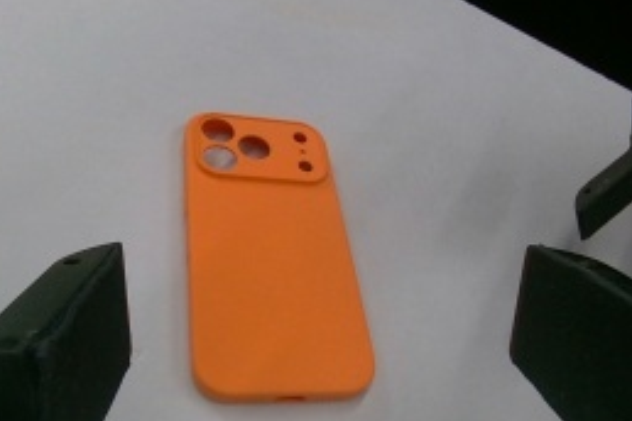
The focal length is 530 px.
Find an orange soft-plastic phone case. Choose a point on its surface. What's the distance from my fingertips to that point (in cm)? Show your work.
Where the fingertips would meet: pixel (314, 279), depth ≈ 11.2 cm
Orange soft-plastic phone case: pixel (280, 324), depth ≈ 21.9 cm
Ahead = object depth - fingertip depth = 21.9 - 11.2 = 10.7 cm
Right of the fingertips ≈ -0.4 cm
Down from the fingertips ≈ 2.1 cm
Total distance = sqrt(ahead^2 + right^2 + down^2) = sqrt(10.7^2 + (-0.4)^2 + 2.1^2) = 10.9 cm
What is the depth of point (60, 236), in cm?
23.1
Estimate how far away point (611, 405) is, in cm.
7.8
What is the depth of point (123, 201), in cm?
24.8
